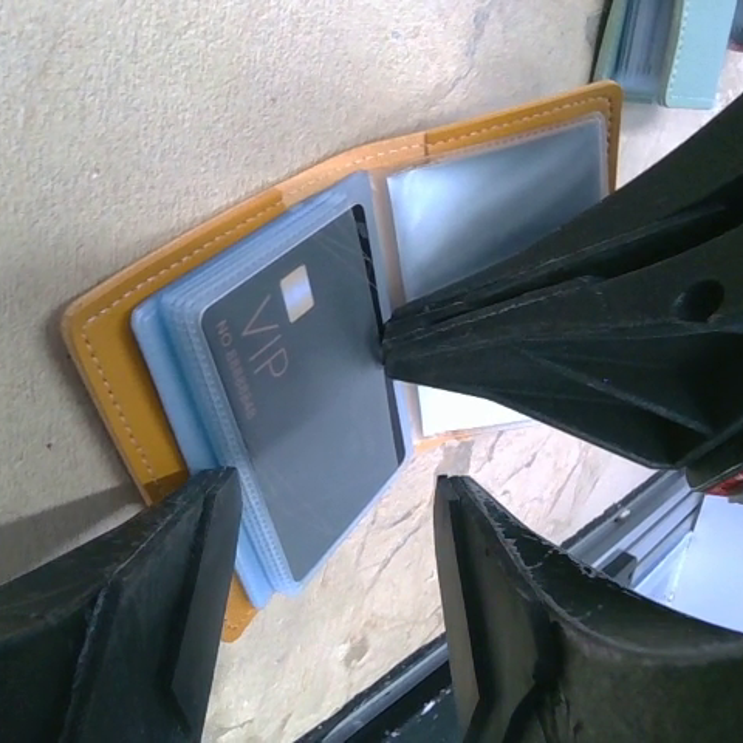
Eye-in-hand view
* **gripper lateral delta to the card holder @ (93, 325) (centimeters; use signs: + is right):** -4
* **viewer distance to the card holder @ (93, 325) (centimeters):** 12
